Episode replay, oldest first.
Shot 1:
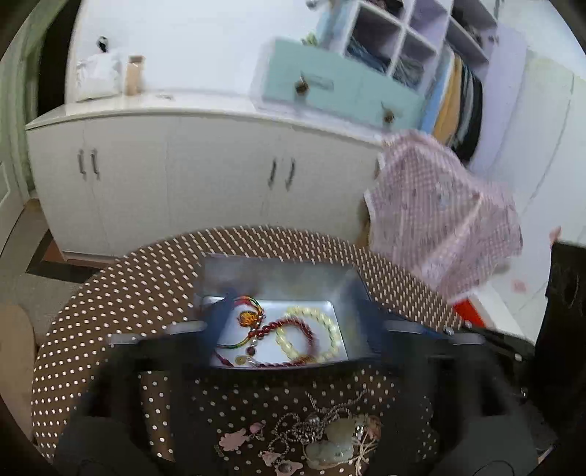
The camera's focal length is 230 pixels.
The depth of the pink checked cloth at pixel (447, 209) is 626 mm.
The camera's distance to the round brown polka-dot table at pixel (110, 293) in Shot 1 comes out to 167 mm.
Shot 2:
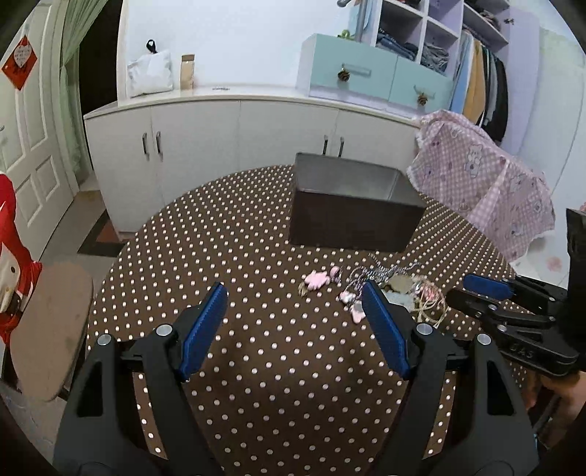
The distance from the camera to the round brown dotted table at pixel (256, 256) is 216 mm.
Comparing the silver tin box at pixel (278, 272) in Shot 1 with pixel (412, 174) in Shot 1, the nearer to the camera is the silver tin box at pixel (278, 272) in Shot 1.
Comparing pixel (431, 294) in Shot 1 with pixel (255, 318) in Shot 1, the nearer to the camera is pixel (255, 318) in Shot 1.
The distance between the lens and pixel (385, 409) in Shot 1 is 150 mm.
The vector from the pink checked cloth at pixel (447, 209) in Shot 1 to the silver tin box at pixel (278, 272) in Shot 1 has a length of 679 mm.
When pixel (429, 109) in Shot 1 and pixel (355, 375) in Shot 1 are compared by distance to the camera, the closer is pixel (355, 375) in Shot 1.
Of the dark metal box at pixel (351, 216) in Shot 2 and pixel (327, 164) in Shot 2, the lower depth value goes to the dark metal box at pixel (351, 216) in Shot 2.
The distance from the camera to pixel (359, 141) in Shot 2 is 857 mm.
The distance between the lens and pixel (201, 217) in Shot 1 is 821 mm.
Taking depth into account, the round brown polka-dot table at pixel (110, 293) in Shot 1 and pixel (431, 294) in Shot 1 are 421 mm apart.
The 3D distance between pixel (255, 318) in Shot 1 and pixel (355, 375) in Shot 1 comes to 112 mm.
